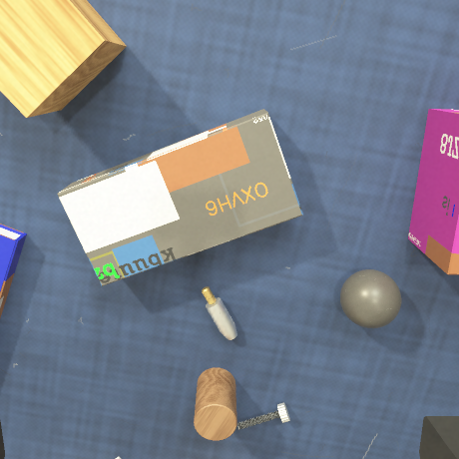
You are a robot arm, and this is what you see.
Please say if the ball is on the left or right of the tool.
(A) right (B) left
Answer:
A
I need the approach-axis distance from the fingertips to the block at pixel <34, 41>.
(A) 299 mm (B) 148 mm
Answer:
B
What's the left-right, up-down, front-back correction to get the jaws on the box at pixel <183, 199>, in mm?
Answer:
15 mm to the left, 12 mm up, 170 mm forward
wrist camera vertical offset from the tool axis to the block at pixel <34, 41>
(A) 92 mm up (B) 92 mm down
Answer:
A
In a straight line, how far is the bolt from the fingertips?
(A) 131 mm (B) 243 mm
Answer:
B
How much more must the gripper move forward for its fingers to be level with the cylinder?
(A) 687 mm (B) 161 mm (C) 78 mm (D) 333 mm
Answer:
B
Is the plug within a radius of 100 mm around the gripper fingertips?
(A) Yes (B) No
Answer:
B
